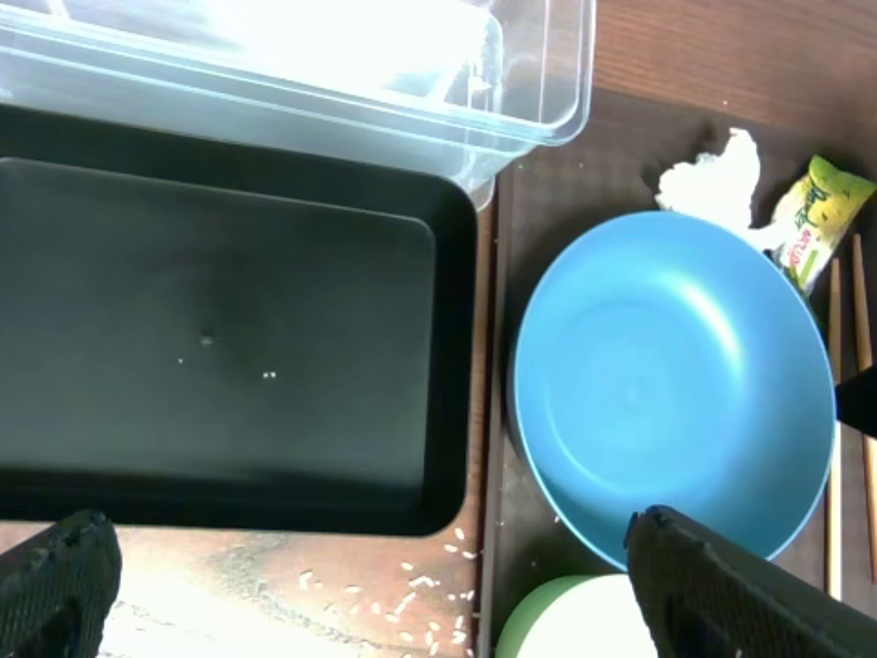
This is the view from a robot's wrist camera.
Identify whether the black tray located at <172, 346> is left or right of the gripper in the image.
Aligning the TCP with the black tray located at <172, 346> requires a shift to the left.

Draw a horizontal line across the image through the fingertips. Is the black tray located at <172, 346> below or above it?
The black tray located at <172, 346> appears above the fingertips in the image.

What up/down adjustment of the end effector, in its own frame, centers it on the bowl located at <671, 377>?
The up/down offset of the bowl located at <671, 377> from the tool axis, in the gripper frame, is 117 mm down.

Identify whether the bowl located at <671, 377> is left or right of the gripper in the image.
Aligning the TCP with the bowl located at <671, 377> requires a shift to the right.

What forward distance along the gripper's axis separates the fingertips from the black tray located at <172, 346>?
Looking down the gripper's axis, the fingertips are behind the black tray located at <172, 346> by 203 mm.

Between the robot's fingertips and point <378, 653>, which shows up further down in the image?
Point <378, 653> is further down in the image.

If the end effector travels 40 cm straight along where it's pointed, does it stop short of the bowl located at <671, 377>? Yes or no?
No

